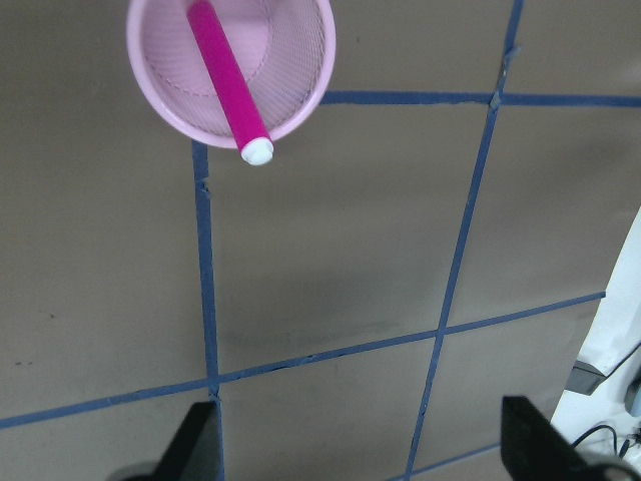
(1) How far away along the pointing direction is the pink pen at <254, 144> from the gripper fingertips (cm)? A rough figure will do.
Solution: 6 centimeters
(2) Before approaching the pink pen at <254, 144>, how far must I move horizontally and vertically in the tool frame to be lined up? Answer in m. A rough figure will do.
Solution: 0.04 meters left; 0.09 meters up
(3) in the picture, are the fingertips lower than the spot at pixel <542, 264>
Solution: yes
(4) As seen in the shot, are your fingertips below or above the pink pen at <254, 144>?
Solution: below
